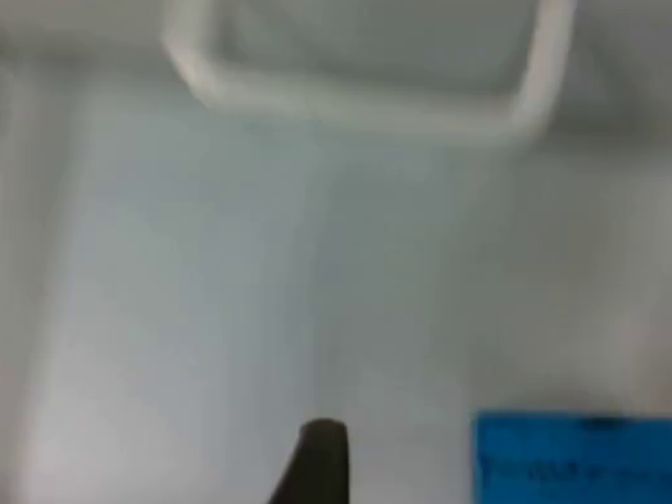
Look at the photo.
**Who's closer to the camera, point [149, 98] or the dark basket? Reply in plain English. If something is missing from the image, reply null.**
null

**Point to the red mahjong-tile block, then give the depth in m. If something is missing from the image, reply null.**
null

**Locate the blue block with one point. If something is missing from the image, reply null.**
[586, 480]

